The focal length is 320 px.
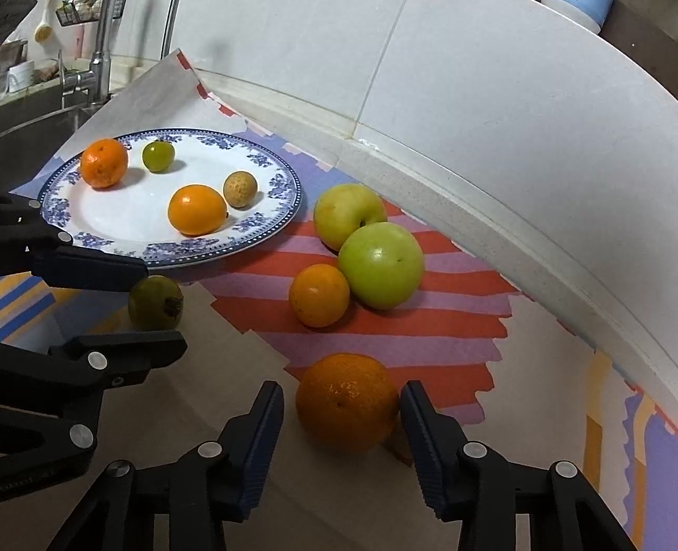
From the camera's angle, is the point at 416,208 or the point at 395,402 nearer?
the point at 395,402

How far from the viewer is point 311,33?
268mm

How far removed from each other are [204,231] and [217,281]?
36 mm

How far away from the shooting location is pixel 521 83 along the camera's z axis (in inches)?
7.65

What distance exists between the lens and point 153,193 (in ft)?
0.706

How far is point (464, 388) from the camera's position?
169 millimetres

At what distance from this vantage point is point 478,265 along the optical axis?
0.258m

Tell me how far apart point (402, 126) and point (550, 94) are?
0.454 feet

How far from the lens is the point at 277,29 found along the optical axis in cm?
28.4

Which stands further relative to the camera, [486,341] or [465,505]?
[486,341]

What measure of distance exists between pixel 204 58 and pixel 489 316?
0.479 m

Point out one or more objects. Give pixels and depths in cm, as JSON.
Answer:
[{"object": "big orange", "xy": [348, 401], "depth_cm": 10.7}]

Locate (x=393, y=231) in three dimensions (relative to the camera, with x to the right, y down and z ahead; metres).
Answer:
(0.030, -0.025, 0.178)

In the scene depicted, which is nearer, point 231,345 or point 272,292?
point 231,345

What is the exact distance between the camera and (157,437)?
10.2 cm

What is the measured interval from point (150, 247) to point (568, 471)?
211 millimetres

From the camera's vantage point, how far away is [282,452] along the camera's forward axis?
116 millimetres

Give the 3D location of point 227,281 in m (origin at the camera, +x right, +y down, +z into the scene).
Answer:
(-0.064, 0.003, 0.176)
